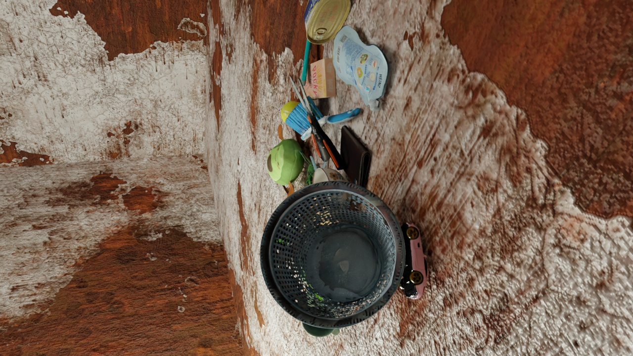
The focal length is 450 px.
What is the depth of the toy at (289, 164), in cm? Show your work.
Edges: (292, 138), (287, 195)
True size across the view ≈ 16.1 cm
Apparent size = √((292 - 287)² + (195 - 138)²) = 57 px
Distance from the camera = focal length × true size / apparent size = 450 × 16.1 / 57 = 127.1 cm
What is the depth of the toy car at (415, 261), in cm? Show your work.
Edges: (415, 225), (413, 299)
True size across the view ≈ 11.9 cm
Apparent size = √((415 - 413)² + (299 - 225)²) = 74 px
Distance from the camera = focal length × true size / apparent size = 450 × 11.9 / 74 = 72.4 cm
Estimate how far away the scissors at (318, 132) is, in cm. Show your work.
Edges: (289, 76), (339, 169)
True size across the view ≈ 22.4 cm
Apparent size = √((339 - 289)² + (169 - 76)²) = 106 px
Distance from the camera = focal length × true size / apparent size = 450 × 22.4 / 106 = 95.1 cm
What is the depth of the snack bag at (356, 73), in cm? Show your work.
Edges: (334, 38), (384, 90)
True size across the view ≈ 13.2 cm
Apparent size = √((384 - 334)² + (90 - 38)²) = 72 px
Distance from the camera = focal length × true size / apparent size = 450 × 13.2 / 72 = 82.5 cm
